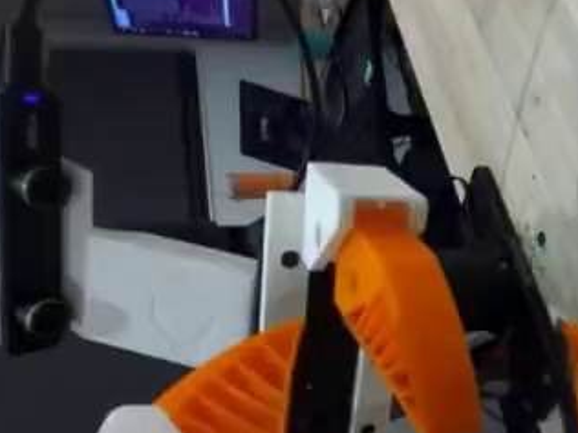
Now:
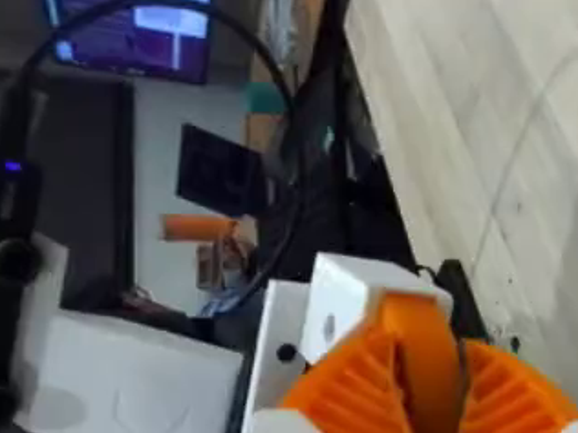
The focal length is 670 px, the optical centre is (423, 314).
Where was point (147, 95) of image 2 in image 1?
[207, 59]
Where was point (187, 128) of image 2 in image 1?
[243, 85]
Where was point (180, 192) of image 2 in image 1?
[243, 148]
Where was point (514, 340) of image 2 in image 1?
[541, 236]
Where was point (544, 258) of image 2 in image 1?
[565, 154]
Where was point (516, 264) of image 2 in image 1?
[541, 165]
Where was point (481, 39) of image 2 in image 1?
out of view
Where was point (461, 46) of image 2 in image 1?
out of view
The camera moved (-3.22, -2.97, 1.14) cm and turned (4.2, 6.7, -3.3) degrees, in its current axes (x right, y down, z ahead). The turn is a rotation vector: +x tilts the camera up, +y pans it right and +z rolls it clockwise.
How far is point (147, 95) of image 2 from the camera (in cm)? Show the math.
In image 1: (207, 59)
Lens distortion: small
With the camera's turn undone = (207, 59) rotated by (-4.2, -6.7, 3.3) degrees = (138, 90)
Disparity in x = 138 - 147 = -9 px, too small to triangulate
Estimated depth ≈ 215.4 cm
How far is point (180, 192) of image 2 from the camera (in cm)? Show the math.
In image 1: (243, 148)
Lens distortion: small
With the camera's turn undone = (243, 148) rotated by (-4.2, -6.7, 3.3) degrees = (168, 181)
Disparity in x = 168 - 180 = -12 px
Pixels from centre = 168 - 423 = -255 px
Depth = (focal length · move right - pixels from centre · move ahead) / disparity = (670 · (-3.22) - (-255) · 1.14) / (-12) = (-2157.4 - (-290.7)) / (-12) = -1866.7 / (-12) = 155.6 cm
